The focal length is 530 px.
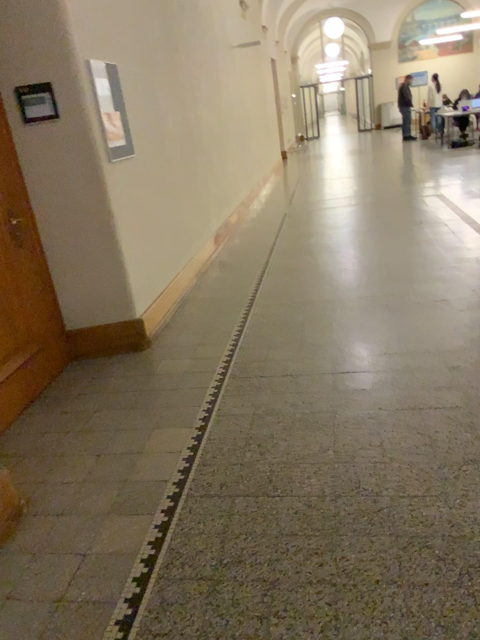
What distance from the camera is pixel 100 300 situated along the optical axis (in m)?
3.55

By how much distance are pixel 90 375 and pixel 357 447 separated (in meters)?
1.82

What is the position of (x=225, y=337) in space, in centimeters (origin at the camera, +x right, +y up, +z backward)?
(-9, -17, -362)

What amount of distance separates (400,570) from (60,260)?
2.69 metres

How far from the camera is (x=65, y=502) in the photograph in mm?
2201

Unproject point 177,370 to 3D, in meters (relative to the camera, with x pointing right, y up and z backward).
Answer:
(-0.38, -0.35, -3.25)

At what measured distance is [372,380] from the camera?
9.16 feet

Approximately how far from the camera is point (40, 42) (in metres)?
3.00

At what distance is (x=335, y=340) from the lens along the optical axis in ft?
10.9

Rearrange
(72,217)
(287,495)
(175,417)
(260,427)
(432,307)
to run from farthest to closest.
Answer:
(432,307) > (72,217) > (175,417) > (260,427) > (287,495)

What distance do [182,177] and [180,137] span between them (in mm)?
374

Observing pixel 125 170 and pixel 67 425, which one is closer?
pixel 67 425

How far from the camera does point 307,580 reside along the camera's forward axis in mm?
1666

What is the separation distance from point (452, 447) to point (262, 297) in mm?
2279

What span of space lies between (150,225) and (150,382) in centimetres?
147

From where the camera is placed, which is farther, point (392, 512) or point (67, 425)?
point (67, 425)

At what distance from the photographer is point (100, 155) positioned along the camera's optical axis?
3262mm

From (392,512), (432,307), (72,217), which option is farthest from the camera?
(432,307)

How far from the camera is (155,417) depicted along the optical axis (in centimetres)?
275

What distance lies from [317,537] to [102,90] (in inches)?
119

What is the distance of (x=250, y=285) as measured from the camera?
4574 mm

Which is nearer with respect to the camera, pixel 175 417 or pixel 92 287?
pixel 175 417

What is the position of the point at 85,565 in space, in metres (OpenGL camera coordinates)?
(-0.54, -0.89, -1.87)
